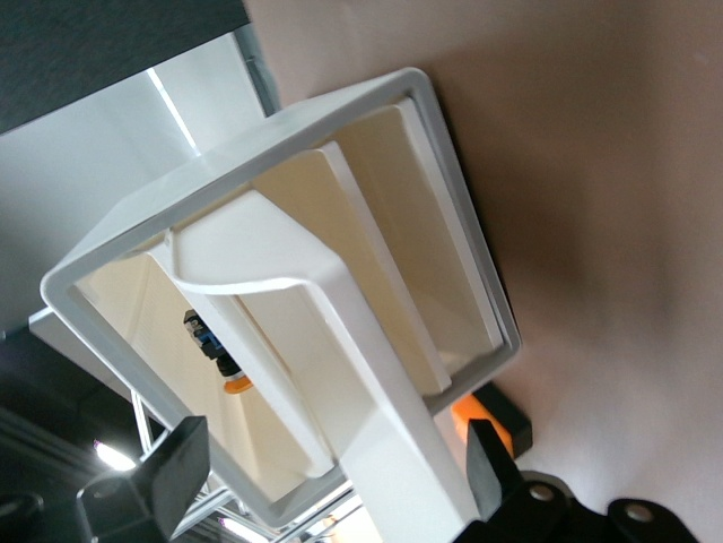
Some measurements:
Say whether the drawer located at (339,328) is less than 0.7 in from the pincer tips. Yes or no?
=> no
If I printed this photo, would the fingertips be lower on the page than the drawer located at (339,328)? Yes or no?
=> yes
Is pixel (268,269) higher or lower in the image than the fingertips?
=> higher
